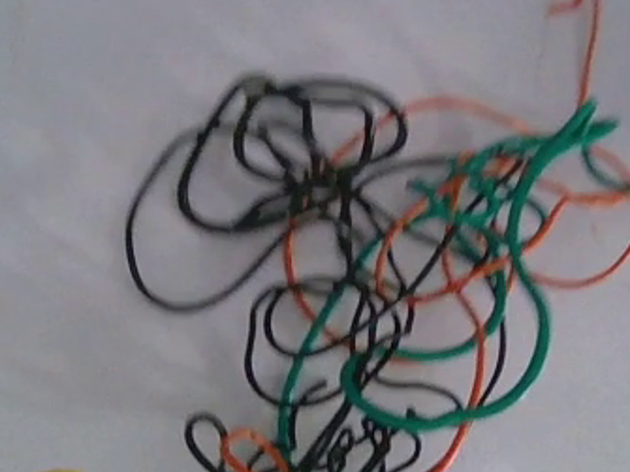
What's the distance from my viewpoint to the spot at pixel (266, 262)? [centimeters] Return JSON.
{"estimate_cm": 20.6}

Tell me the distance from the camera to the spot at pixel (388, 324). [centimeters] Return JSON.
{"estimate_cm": 21.4}

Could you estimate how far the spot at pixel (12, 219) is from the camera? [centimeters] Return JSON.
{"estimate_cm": 18.8}

